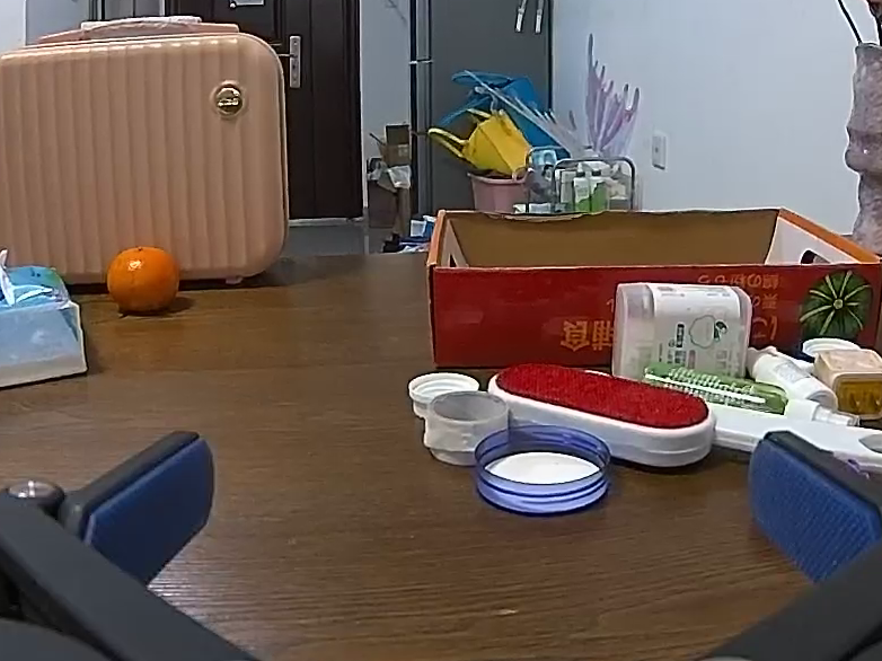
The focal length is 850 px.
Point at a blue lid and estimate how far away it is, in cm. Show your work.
Pixel: (529, 467)
Endpoints: (476, 469), (610, 469)
Span in the image = 610 − 476 = 134 px
True span ≈ 6.6 cm
Distance from the camera = focal length × true span / span in the image = 850 × 6.6 / 134 = 41.9 cm
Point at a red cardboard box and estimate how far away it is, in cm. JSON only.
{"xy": [522, 289], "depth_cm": 55.3}
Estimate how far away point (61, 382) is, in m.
0.532
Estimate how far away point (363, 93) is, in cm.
508.5
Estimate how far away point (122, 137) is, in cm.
72.9
